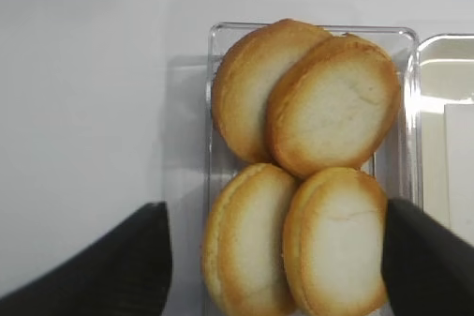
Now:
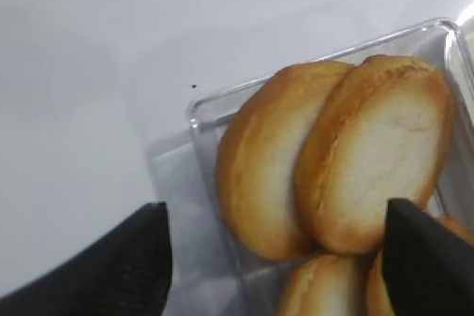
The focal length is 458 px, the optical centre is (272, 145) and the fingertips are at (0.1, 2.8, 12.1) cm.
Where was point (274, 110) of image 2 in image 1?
[270, 38]
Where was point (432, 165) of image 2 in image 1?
[373, 136]
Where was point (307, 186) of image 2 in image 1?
[276, 101]
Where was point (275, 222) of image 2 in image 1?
[247, 124]
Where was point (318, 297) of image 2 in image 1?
[260, 184]
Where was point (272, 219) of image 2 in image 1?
[245, 121]
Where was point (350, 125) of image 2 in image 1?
[318, 68]
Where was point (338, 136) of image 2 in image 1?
[308, 72]
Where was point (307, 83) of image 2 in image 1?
[299, 32]
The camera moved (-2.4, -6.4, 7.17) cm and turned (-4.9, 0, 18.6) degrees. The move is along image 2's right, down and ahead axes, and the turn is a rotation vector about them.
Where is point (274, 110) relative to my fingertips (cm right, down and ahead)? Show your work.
Same point in image 1: (270, 38)
Lens distortion: small
With the camera's turn undone = (270, 38) rotated by (4.9, 0, -18.6) degrees = (229, 3)
Shift in y = 3 - 110 = -107 px
Pixels from centre = 3 - 145 = -142 px
Depth = (focal length · move down - pixels from centre · move ahead) / shift = (458 · (-6.4) - (-142) · 7.17) / (-107) = (-2931.2 - (-1018.14)) / (-107) = -1913.06 / (-107) = 17.9 cm
Right of the camera = (x - centre x) · depth / focal length = (274 - 272) · 17.9 / 458 = 0.1 cm
Down from the camera = (y - centre y) · depth / focal length = (110 - 145) · 17.9 / 458 = -1.4 cm
Offset = (right, down, depth) - fingertips = (0.1, -1.4, 17.9) - (0.1, 2.8, 12.1) = (0.0, -4.2, 5.8) cm
Between the fingers? no
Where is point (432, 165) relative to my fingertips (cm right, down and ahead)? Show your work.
Same point in image 1: (373, 136)
Lens distortion: small
With the camera's turn undone = (373, 136) rotated by (4.9, 0, -18.6) degrees = (359, 65)
Shift in y = 65 - 165 = -100 px
Pixels from centre = 65 - 145 = -80 px
Depth = (focal length · move down - pixels from centre · move ahead) / shift = (458 · (-6.4) - (-80) · 7.17) / (-100) = (-2931.2 - (-573.6)) / (-100) = -2357.6 / (-100) = 23.6 cm
Right of the camera = (x - centre x) · depth / focal length = (432 - 272) · 23.6 / 458 = 8.2 cm
Down from the camera = (y - centre y) · depth / focal length = (165 - 145) · 23.6 / 458 = 1.0 cm
Offset = (right, down, depth) - fingertips = (8.2, 1.0, 23.6) - (0.1, 2.8, 12.1) = (8.1, -1.8, 11.5) cm
Between the fingers? no
